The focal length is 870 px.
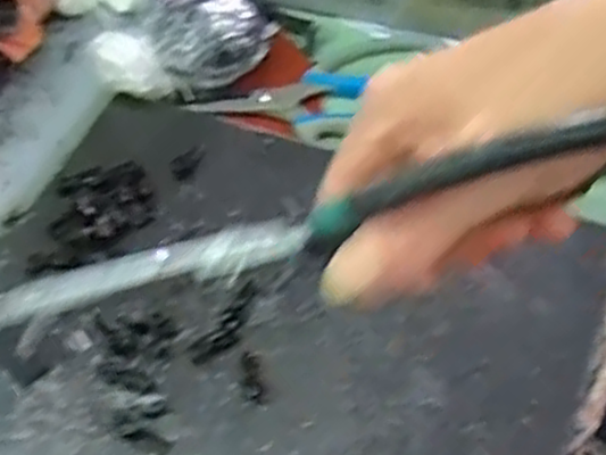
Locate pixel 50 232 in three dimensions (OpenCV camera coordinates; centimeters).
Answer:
(-13.7, 0.3, 46.2)

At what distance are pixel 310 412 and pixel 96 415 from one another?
10.0cm

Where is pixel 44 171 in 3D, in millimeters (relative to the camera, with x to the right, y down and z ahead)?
(-150, -33, 498)

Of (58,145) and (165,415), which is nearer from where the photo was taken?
(165,415)

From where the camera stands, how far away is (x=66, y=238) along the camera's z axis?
458mm

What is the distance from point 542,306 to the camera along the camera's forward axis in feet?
1.37

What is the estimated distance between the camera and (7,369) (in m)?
0.42

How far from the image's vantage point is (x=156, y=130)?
517mm

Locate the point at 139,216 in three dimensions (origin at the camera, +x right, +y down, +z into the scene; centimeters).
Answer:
(-9.0, -0.6, 47.0)

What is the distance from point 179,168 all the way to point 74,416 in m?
0.16

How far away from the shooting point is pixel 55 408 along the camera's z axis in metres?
0.40

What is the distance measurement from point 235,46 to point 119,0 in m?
0.09

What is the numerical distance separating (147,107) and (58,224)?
10.3 centimetres

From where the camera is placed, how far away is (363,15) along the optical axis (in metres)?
0.58

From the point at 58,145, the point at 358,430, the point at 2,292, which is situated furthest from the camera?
the point at 58,145

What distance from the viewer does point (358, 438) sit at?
380mm

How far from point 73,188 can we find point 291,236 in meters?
0.28

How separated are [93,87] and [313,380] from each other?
9.76 inches

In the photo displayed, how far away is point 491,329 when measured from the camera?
41.1 centimetres

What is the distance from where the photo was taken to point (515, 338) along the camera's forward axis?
16.01 inches

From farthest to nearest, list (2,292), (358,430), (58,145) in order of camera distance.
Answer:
1. (58,145)
2. (2,292)
3. (358,430)

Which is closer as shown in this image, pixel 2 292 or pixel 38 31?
pixel 2 292

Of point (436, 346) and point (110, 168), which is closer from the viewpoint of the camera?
point (436, 346)
